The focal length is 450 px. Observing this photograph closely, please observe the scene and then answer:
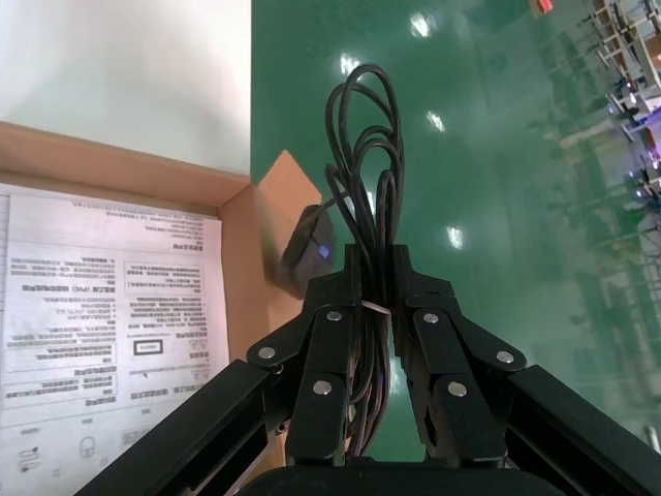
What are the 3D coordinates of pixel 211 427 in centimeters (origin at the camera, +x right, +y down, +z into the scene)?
(-2.1, 3.2, 8.0)

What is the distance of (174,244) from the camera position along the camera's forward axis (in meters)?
0.33

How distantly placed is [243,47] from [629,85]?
5.32 metres

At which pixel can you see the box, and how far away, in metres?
[95, 165], 0.289 metres

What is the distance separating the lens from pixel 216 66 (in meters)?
0.41

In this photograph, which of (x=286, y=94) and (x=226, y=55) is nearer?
(x=226, y=55)

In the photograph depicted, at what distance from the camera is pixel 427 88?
2.17 metres

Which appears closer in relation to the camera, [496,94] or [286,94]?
[286,94]

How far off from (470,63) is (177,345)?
2667 mm

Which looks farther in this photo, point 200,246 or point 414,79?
point 414,79

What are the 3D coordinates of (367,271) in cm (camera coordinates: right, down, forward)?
(1.2, 0.8, 14.8)

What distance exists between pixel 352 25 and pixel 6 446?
6.574 ft

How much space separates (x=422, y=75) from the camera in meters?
2.17

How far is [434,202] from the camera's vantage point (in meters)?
1.92

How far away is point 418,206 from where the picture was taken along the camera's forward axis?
72.40 inches

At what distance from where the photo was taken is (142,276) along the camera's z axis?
31.1cm

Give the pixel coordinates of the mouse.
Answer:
[307, 249]

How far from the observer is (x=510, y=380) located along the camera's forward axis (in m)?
0.09

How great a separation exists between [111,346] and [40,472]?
0.07m
